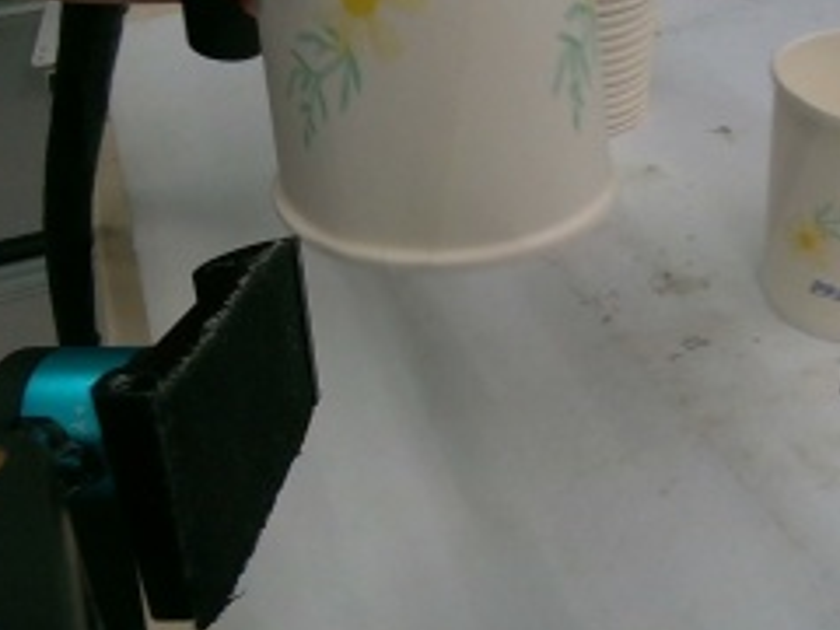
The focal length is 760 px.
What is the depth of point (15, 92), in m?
2.020
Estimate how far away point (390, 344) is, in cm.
25.6
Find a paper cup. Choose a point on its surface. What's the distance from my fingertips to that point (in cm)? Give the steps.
Where the fingertips would meet: at (581, 369), depth ≈ 11.2 cm
Paper cup: at (425, 1), depth ≈ 11.7 cm
Ahead = object depth - fingertip depth = 11.7 - 11.2 = 0.5 cm
Right of the fingertips ≈ -2.4 cm
Down from the fingertips ≈ -5.6 cm
Distance = √(ahead² + right² + down²) = √(0.5² + (-2.4)² + (-5.6)²) = 6.1 cm
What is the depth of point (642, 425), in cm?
22.8
